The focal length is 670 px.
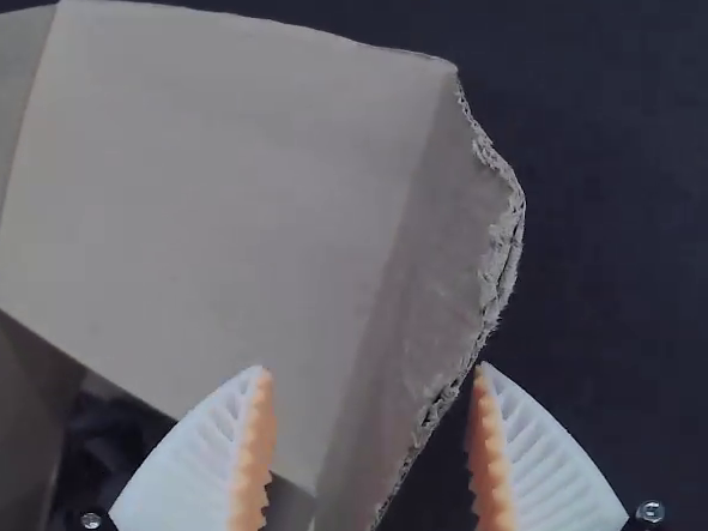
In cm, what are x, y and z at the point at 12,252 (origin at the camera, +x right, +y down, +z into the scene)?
(-13.4, -0.6, 22.6)

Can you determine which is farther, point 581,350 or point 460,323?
point 581,350

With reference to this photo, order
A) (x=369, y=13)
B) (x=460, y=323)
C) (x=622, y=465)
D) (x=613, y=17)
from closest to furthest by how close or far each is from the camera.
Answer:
(x=460, y=323)
(x=622, y=465)
(x=613, y=17)
(x=369, y=13)

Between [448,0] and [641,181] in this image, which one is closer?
[641,181]

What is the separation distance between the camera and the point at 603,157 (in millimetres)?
286

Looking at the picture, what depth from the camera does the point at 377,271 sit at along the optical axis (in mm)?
177

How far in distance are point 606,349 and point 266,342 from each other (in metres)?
0.151

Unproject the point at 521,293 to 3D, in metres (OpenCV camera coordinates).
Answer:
(0.072, 0.012, 0.278)

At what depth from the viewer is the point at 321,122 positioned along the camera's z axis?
18.2 centimetres

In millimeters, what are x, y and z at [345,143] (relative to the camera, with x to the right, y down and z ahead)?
(-2, -34, 179)

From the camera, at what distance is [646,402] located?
0.249 meters

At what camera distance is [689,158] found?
10.79 inches

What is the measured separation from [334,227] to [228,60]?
2.49 inches

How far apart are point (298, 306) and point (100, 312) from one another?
2.98 inches

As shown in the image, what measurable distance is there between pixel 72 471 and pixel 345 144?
20.5cm

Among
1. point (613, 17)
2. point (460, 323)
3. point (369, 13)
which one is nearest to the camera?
point (460, 323)

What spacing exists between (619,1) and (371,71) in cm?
21.4

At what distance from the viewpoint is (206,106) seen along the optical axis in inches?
7.64

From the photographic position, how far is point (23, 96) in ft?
0.718

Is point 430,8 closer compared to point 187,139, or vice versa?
point 187,139

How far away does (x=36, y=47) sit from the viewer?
215mm

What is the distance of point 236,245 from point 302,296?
0.084 ft

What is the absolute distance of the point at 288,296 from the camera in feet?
0.611
